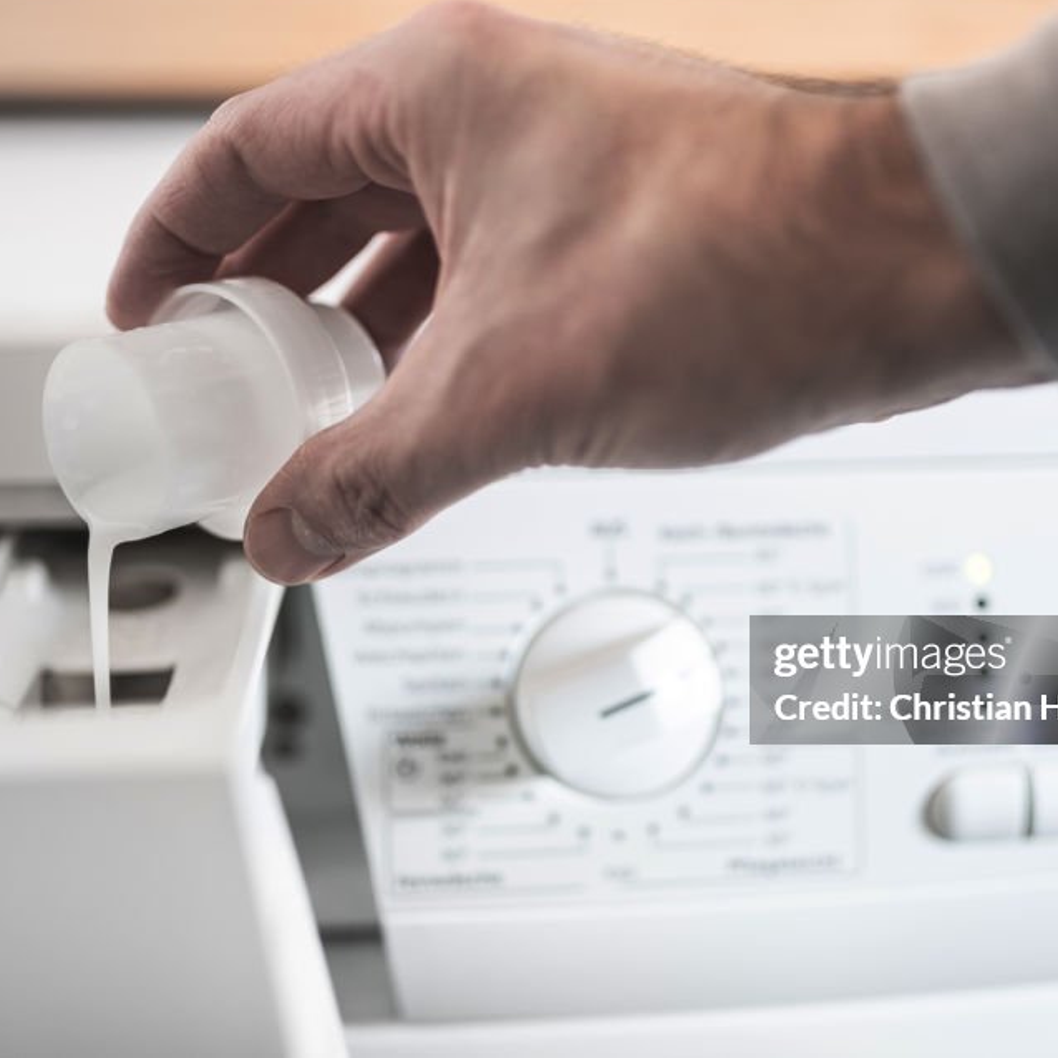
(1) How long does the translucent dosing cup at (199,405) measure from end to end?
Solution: 6.5 cm
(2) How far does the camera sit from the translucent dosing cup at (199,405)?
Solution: 42.9 cm
